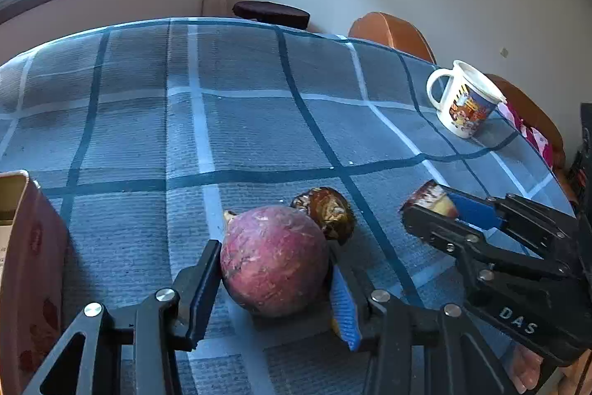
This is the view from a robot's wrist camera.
gripper opening for the reddish-purple fruit near (x=273, y=258): 0.04 metres
